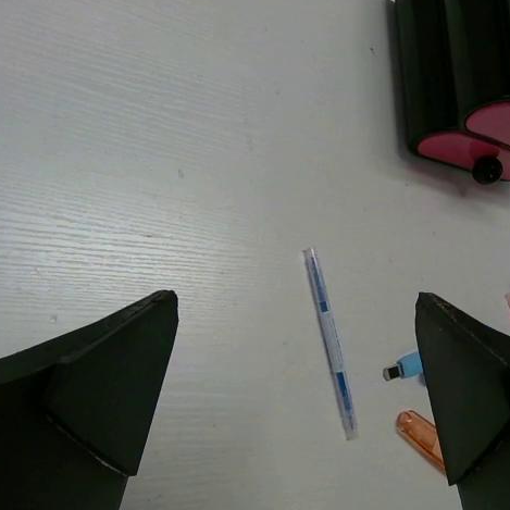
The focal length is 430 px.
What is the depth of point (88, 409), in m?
0.09
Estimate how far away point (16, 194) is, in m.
0.25
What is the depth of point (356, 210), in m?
0.39
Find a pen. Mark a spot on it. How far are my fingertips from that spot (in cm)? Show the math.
Where the fingertips would meet: at (293, 301), depth ≈ 14.9 cm
Pen: at (328, 340), depth ≈ 33.9 cm
Ahead = object depth - fingertip depth = 33.9 - 14.9 = 19.0 cm
Right of the fingertips ≈ 2.1 cm
Down from the fingertips ≈ 5.3 cm
Straight-line distance = √(ahead² + right² + down²) = √(19.0² + 2.1² + 5.3²) = 19.8 cm
